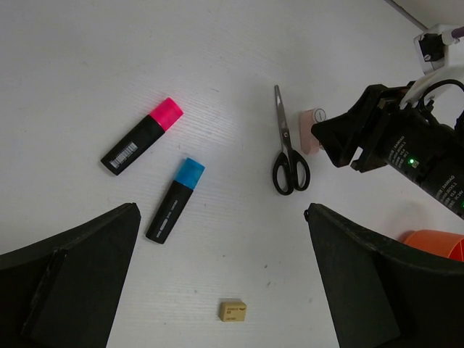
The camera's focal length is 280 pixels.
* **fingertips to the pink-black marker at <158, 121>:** 20.0 cm
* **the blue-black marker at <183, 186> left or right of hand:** Left
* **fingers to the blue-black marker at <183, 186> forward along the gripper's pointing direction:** 11.9 cm
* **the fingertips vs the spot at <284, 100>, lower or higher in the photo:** Lower
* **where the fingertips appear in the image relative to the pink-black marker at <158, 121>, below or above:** Below
